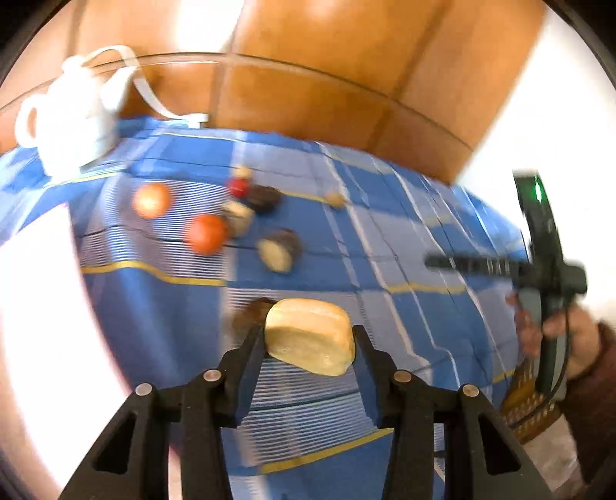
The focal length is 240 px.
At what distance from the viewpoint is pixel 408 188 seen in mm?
447

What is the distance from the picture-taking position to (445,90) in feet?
1.274

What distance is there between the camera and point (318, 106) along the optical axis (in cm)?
41.9

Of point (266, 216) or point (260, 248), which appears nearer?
point (260, 248)

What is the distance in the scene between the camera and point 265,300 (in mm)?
180

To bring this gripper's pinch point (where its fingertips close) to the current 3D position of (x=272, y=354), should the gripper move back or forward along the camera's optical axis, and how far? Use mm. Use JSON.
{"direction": "back", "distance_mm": 19}

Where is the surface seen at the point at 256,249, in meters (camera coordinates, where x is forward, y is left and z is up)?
(0.236, 0.050, 0.019)

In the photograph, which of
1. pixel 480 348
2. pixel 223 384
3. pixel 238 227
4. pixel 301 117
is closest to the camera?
pixel 223 384

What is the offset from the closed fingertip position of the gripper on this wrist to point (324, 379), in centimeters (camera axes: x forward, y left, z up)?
(4.0, -1.5, -5.2)

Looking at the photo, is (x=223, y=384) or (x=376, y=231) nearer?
(x=223, y=384)

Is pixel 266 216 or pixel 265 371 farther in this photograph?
pixel 266 216

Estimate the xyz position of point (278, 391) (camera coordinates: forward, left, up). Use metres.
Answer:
(0.154, 0.020, -0.089)

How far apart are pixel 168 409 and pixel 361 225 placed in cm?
30.9

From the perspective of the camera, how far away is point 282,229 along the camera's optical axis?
0.875 ft

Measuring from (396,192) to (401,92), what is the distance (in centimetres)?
25.8

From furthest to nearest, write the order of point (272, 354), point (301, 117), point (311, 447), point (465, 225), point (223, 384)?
1. point (465, 225)
2. point (301, 117)
3. point (311, 447)
4. point (272, 354)
5. point (223, 384)

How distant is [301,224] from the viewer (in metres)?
0.282

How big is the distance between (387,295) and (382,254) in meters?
0.065

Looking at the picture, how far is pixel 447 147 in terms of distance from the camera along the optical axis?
540 mm

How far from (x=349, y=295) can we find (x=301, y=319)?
0.456 ft

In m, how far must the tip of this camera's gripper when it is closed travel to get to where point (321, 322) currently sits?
0.030

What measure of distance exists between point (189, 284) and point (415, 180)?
569 millimetres

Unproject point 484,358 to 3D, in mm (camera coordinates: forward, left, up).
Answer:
(229, -236, -119)

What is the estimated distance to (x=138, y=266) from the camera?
15.9 centimetres

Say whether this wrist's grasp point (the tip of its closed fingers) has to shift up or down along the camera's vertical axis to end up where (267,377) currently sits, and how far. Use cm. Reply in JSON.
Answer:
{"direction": "down", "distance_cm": 4.6}

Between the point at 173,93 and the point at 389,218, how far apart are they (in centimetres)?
47.9

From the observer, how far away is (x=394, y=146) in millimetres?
528
